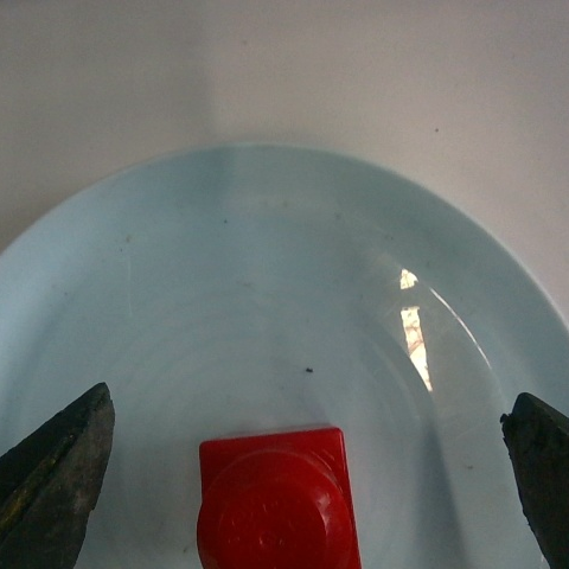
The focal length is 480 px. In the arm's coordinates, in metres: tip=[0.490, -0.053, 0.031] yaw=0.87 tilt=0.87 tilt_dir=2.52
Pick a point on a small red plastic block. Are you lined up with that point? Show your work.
Small red plastic block: pixel (279, 499)
Where the gripper would land, going straight down: (309, 415)
Error right in the image ≈ -0.006 m
Error up in the image ≈ -0.018 m
Image right, in the arm's axes = (cos(yaw), sin(yaw)) = (cos(0.87), sin(0.87)) = (0.645, 0.764)
Image up, in the arm's axes = (-sin(yaw), cos(yaw)) = (-0.764, 0.645)
Move = error right · image right + error up · image up = -0.006 · (0.645, 0.764) + (-0.018) · (-0.764, 0.645) = (0.010, -0.016) m
Target = tip + move = (0.490, -0.053) + (0.010, -0.016) = (0.500, -0.069) m
Length of the move = √(0.010² + (-0.016)²) = 0.019 m
Lined up (within 0.02 m)? 0.019 < 0.02, so yes
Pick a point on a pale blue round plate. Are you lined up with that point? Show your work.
Pale blue round plate: pixel (236, 273)
Where the gripper would land, going straight down: (309, 415)
Error right in the image ≈ -0.022 m
Error up in the image ≈ 0.043 m
Image right, in the arm's axes = (cos(yaw), sin(yaw)) = (cos(0.87), sin(0.87)) = (0.645, 0.764)
Image up, in the arm's axes = (-sin(yaw), cos(yaw)) = (-0.764, 0.645)
Move = error right · image right + error up · image up = -0.022 · (0.645, 0.764) + 0.043 · (-0.764, 0.645) = (-0.047, 0.011) m
Target = tip + move = (0.490, -0.053) + (-0.047, 0.011) = (0.443, -0.042) m
Length of the move = √((-0.047)² + 0.011²) = 0.048 m
Lined up (within 0.02 m)? 0.048 ≥ 0.02, so no
